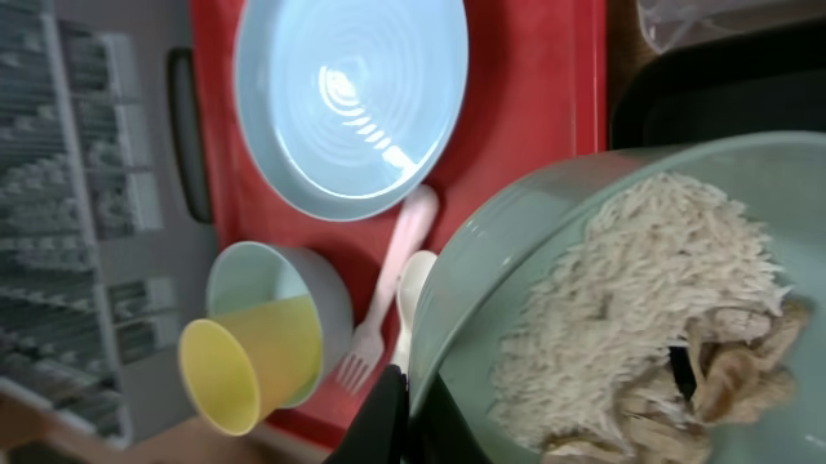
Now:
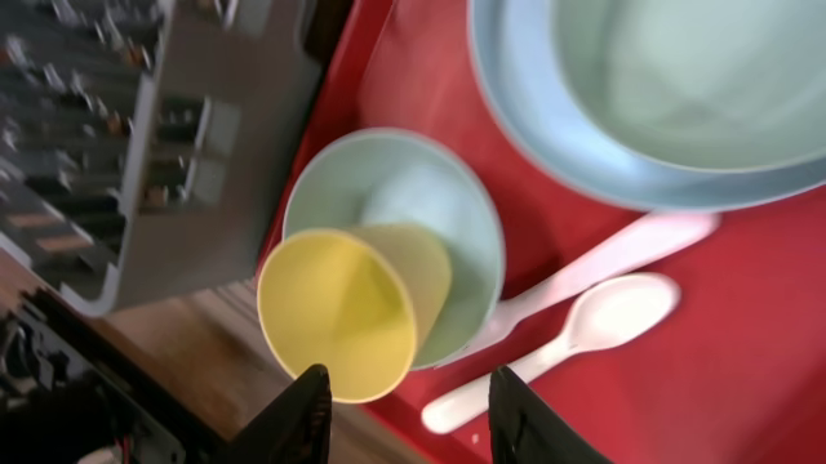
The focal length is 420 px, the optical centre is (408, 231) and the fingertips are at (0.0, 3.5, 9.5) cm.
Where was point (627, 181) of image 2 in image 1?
[373, 194]
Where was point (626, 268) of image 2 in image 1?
[407, 254]
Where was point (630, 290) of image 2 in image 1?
[417, 268]
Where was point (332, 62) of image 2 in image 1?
[216, 214]
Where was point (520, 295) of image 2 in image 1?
[368, 312]
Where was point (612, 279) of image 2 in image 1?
[404, 267]
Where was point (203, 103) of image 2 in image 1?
[144, 283]
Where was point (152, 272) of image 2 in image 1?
[154, 403]
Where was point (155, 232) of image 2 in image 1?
[144, 375]
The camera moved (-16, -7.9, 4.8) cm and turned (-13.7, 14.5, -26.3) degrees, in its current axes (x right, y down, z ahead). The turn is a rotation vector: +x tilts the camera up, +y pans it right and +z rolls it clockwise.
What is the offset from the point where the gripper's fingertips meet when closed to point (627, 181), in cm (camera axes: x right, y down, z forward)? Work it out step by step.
In image 1: (373, 194)
Lens distortion: small
With the camera's turn undone = (373, 194) rotated by (13.7, -14.5, 26.3) degrees = (307, 48)
Disparity in x = 307 - 627 = -320 px
Pixels from centre = 307 - 408 = -101 px
Depth = (focal length × move right - pixels from centre × move ahead) / disparity = (420 × (-16) - (-101) × 4.8) / (-320) = (-6720 - (-484.8)) / (-320) = -6235.2 / (-320) = 19.5 cm
Right of the camera = (x - centre x) × depth / focal length = (627 - 408) × 19.5 / 420 = 10.2 cm
Down from the camera = (y - centre y) × depth / focal length = (181 - 231) × 19.5 / 420 = -2.3 cm
From the fingertips = (right, down, depth) - fingertips = (10.2, -2.3, 19.5) - (0.0, 3.5, 9.5) = (10.2, -5.8, 10.0) cm
If I closed now, would that point be between the fingertips? no
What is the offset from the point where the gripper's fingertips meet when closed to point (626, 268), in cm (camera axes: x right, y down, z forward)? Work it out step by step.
In image 1: (407, 254)
Lens distortion: small
With the camera's turn undone = (407, 254) rotated by (13.7, -14.5, 26.3) degrees = (314, 127)
Disparity in x = 314 - 626 = -312 px
Pixels from centre = 314 - 408 = -94 px
Depth = (focal length × move right - pixels from centre × move ahead) / disparity = (420 × (-16) - (-94) × 4.8) / (-312) = (-6720 - (-451.2)) / (-312) = -6268.8 / (-312) = 20.1 cm
Right of the camera = (x - centre x) × depth / focal length = (626 - 408) × 20.1 / 420 = 10.4 cm
Down from the camera = (y - centre y) × depth / focal length = (268 - 231) × 20.1 / 420 = 1.8 cm
From the fingertips = (right, down, depth) - fingertips = (10.4, 1.8, 20.1) - (0.0, 3.5, 9.5) = (10.4, -1.7, 10.6) cm
If I closed now, would that point be between the fingertips? no
